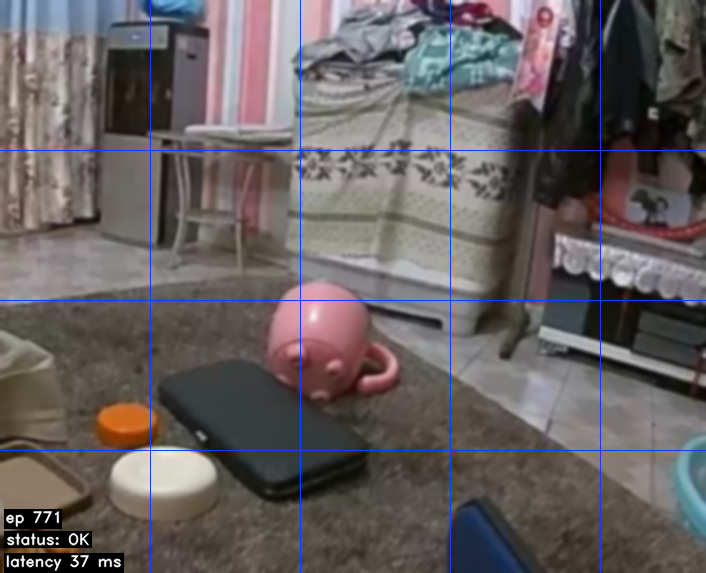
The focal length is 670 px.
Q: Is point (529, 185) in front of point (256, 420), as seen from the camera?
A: No.
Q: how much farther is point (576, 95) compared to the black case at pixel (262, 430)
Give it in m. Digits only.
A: 1.45
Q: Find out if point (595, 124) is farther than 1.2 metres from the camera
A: Yes.
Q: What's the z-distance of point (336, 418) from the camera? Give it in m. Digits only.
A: 0.46
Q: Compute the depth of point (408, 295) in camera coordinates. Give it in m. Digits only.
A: 2.27
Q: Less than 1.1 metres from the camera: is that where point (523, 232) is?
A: No.
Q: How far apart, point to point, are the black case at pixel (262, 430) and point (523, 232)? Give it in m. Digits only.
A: 2.07
